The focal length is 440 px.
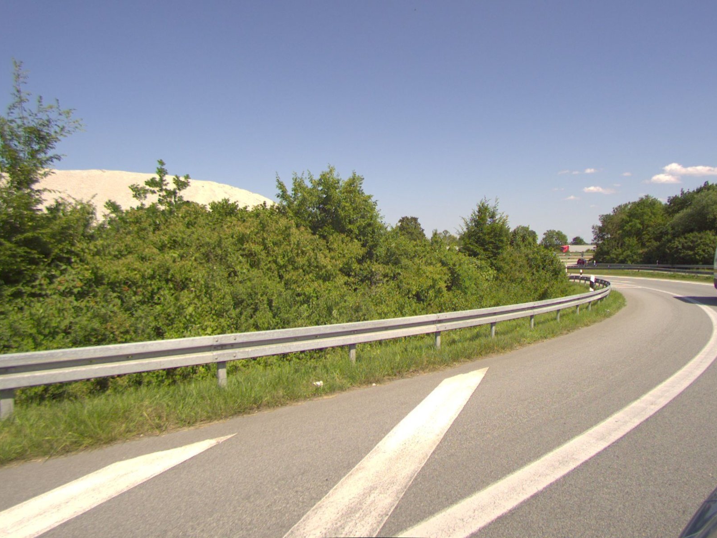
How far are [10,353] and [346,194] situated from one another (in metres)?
7.72

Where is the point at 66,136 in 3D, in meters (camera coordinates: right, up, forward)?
(-5.00, 2.19, 7.84)

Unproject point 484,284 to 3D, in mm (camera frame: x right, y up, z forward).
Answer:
(4803, -554, 16708)

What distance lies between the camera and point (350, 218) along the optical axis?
12.7 m

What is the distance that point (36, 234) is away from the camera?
7318mm

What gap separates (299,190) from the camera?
12787 mm

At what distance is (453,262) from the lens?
1595 cm

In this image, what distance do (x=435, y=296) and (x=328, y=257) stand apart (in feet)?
14.2

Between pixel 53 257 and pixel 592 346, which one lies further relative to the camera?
pixel 592 346

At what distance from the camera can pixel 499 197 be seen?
63.8 feet

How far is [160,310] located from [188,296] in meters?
0.67

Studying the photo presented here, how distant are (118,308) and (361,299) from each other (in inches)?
213

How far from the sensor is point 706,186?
221 ft

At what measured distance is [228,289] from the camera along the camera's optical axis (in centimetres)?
962

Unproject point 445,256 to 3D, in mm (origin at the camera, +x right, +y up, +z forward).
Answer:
(3170, 426, 16015)

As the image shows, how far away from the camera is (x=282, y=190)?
12.9m

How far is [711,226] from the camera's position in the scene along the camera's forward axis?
59.5m

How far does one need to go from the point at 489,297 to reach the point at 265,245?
308 inches

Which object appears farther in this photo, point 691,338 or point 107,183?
point 107,183

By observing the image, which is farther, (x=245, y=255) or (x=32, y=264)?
(x=245, y=255)

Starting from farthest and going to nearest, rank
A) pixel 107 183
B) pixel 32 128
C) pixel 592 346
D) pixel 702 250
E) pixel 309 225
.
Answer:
pixel 702 250 → pixel 107 183 → pixel 309 225 → pixel 592 346 → pixel 32 128

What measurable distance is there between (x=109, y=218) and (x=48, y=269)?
2.31 m

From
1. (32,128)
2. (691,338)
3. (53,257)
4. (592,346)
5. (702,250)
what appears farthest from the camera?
(702,250)
